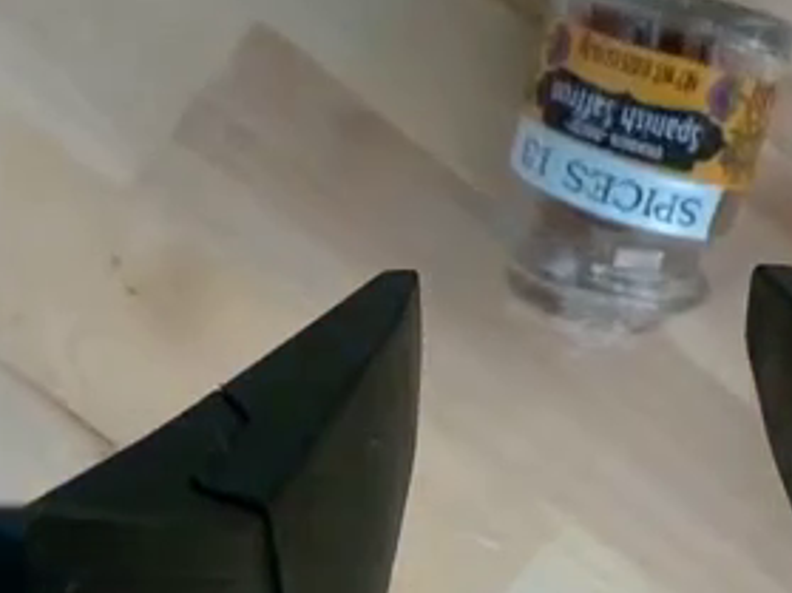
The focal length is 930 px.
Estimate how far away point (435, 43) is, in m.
0.17
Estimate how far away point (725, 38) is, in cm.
14.1
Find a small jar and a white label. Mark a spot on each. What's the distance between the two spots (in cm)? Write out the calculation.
Small jar: pixel (665, 58), depth ~ 13.8 cm
White label: pixel (665, 205), depth ~ 14.1 cm
Gap in the image plane ~ 2.2 cm
Depth gap = 14.1 - 13.8 = 0.3 cm
Straight-line distance = sqrt(gap in the image plane**2 + depth gap**2) = sqrt(2.2**2 + 0.3**2) = 2.2 cm
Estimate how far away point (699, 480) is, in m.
0.20
